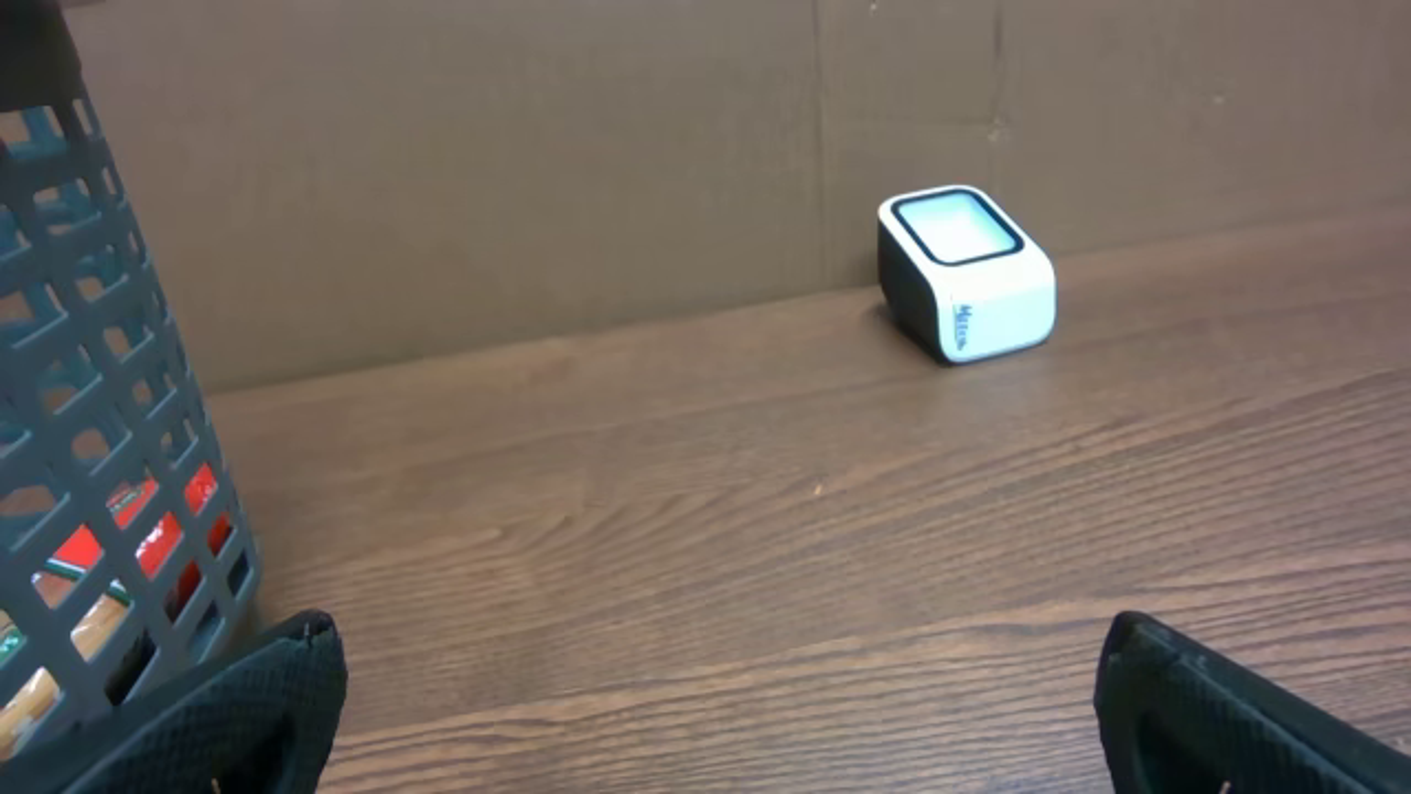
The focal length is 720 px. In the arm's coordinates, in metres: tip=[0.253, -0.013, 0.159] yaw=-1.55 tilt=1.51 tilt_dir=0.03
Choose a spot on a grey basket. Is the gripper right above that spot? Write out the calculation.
Grey basket: pixel (104, 422)
Where the gripper would land: below the picture
Offset right in the picture ≈ -0.203 m
Offset up in the picture ≈ 0.133 m
Picture right, in the arm's axes = (cos(yaw), sin(yaw)) = (cos(-1.55), sin(-1.55)) = (0.021, -1.000)
Picture up, in the arm's axes = (-sin(yaw), cos(yaw)) = (1.000, 0.021)
Move = offset right × picture right + offset up × picture up = -0.203 × (0.021, -1.000) + 0.133 × (1.000, 0.021) = (0.129, 0.206) m
New position = tip + move = (0.253, -0.013) + (0.129, 0.206) = (0.382, 0.193) m
Distance to move = √(0.129² + 0.206²) = 0.243 m
Lined up (within 0.02 m)? 0.243 ≥ 0.02, so no
